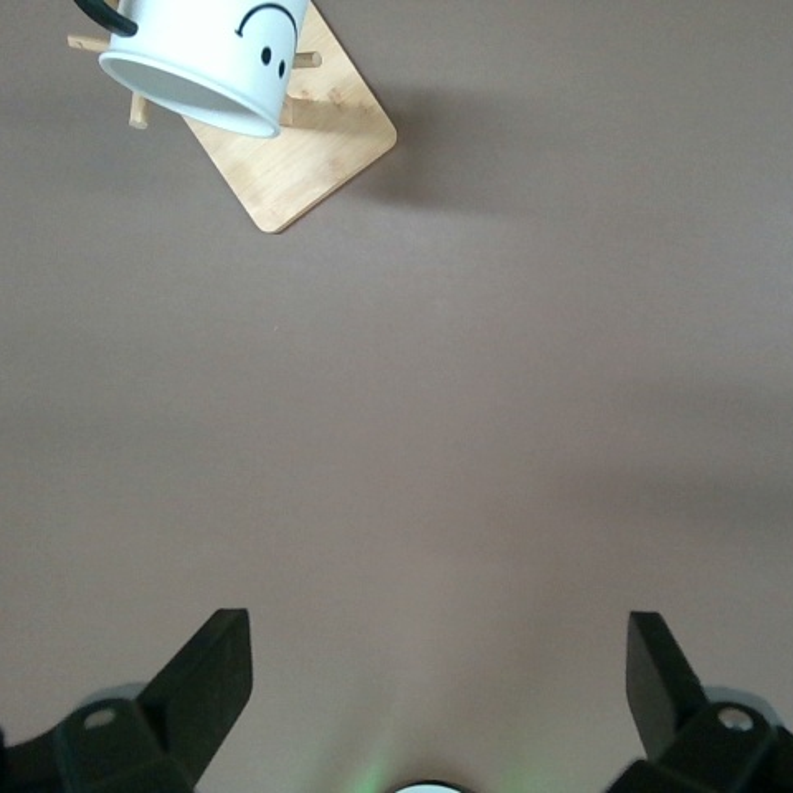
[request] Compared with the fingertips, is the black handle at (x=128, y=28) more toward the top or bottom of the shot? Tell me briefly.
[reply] The black handle at (x=128, y=28) is closer to the top edge than the fingertips.
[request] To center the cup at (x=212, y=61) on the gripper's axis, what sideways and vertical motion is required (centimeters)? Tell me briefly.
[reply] You'd move 12.3 centimeters left and 21.8 centimeters up.
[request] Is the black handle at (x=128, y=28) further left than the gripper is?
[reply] Yes.
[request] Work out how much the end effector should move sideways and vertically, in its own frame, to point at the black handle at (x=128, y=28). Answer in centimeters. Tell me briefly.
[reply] Move 16.0 centimeters left and 23.0 centimeters up.
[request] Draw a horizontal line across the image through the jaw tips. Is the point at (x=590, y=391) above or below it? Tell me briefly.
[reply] In the image, the point at (x=590, y=391) is above the jaw tips.
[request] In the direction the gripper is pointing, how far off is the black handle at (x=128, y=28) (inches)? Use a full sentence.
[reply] Projected onto the approach axis, the distance from the fingertips to the black handle at (x=128, y=28) comes to 6.4 inches.
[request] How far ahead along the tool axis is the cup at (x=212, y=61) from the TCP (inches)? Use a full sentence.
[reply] The gripper's remaining advance to be level with the cup at (x=212, y=61) is 6.7 inches.
